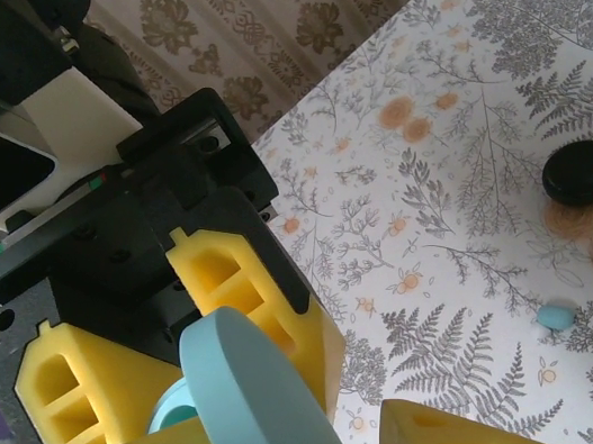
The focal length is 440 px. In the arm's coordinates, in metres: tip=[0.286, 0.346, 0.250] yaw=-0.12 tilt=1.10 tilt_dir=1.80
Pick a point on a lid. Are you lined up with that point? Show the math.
Lid: at (261, 417)
Where the gripper would land, going straight down: (320, 420)
Error right in the image ≈ 0.010 m (as if seen from straight overhead; perspective puts the point's pixel left of the landing spot)
Error up in the image ≈ -0.006 m
Image right, in the arm's axes = (cos(yaw), sin(yaw)) = (cos(-0.12), sin(-0.12)) = (0.993, -0.120)
Image up, in the arm's axes = (-sin(yaw), cos(yaw)) = (0.120, 0.993)
Move = error right * image right + error up * image up = 0.010 * (0.993, -0.120) + (-0.006) * (0.120, 0.993) = (0.009, -0.007) m
Target = tip + move = (0.286, 0.346) + (0.009, -0.007) = (0.295, 0.339) m
Length of the move = sqrt(0.009^2 + (-0.007)^2) = 0.011 m
Lined up (within 0.02 m)? 0.011 < 0.02, so yes
